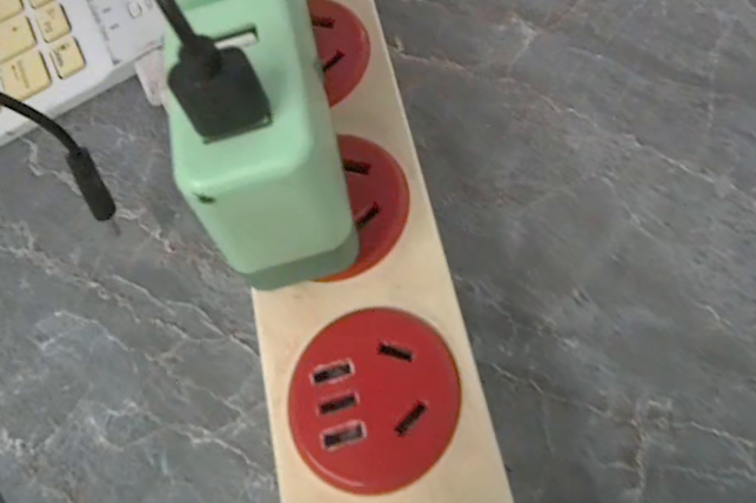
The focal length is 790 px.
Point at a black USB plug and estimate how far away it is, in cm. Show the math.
Position in the image: (213, 75)
Edge pixels: (195, 36), (234, 134)
Apparent span = √((234 − 195)² + (134 − 36)²) = 105 px
Physical span ≈ 1.7 cm
Distance from the camera = focal length × physical span / apparent span = 790 × 1.7 / 105 = 12.8 cm
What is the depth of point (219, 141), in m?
0.141
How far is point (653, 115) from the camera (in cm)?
22.5
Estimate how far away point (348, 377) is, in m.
0.168
